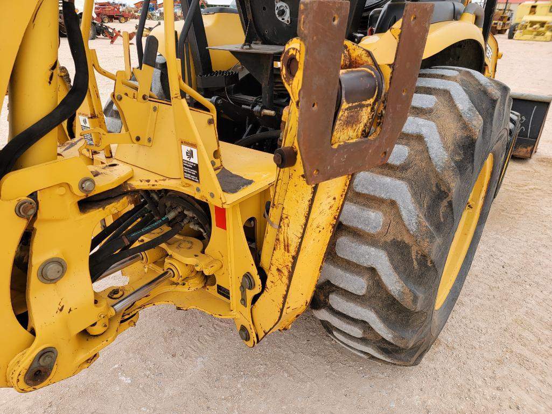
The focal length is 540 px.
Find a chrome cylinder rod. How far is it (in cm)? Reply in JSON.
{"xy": [141, 291], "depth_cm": 182.5}
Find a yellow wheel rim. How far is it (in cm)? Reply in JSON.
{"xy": [465, 232], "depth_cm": 237.0}
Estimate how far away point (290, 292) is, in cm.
161.1
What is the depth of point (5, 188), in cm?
132.1
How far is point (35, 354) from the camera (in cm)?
148.7
